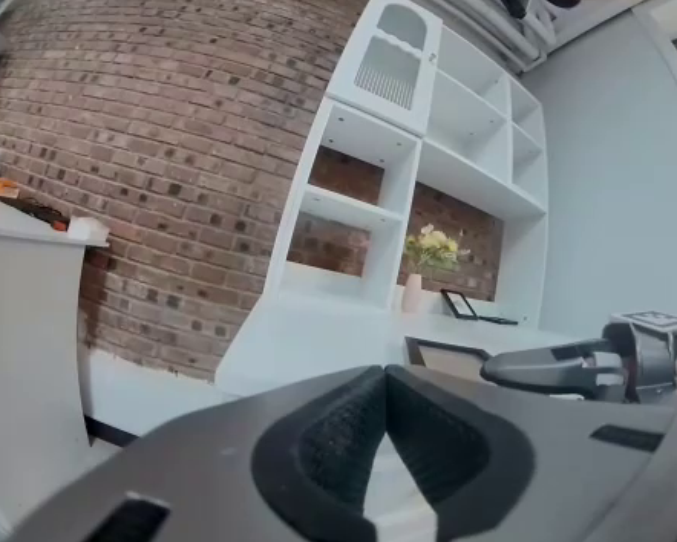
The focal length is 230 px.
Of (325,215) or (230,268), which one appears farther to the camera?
(230,268)

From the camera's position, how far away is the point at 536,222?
0.759m

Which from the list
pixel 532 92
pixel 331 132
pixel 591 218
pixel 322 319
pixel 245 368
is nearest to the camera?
pixel 245 368

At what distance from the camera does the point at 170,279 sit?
0.704 meters

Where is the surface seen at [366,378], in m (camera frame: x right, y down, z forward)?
(0.011, 0.048, 0.098)

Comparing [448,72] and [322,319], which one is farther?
[448,72]

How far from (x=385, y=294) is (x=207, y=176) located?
68.7 centimetres

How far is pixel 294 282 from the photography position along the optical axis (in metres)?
0.707

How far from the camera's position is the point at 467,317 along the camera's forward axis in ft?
2.450

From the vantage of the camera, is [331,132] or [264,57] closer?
[331,132]

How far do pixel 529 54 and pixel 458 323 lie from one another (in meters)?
1.812

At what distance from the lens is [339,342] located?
0.866ft

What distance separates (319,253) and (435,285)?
51.9cm

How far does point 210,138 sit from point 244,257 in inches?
17.12

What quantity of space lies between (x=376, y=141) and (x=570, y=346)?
0.672 meters

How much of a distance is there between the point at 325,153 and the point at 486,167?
0.648 meters

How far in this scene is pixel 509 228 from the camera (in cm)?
90.9

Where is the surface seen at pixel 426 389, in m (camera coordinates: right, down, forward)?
(0.033, 0.047, 0.082)

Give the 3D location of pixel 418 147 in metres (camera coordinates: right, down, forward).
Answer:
(0.214, -0.342, 0.556)

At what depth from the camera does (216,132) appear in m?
0.706

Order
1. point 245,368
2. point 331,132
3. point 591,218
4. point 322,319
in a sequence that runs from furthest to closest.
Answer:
point 591,218 → point 331,132 → point 322,319 → point 245,368

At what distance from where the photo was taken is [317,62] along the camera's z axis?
76.5 centimetres

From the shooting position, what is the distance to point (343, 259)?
835 mm
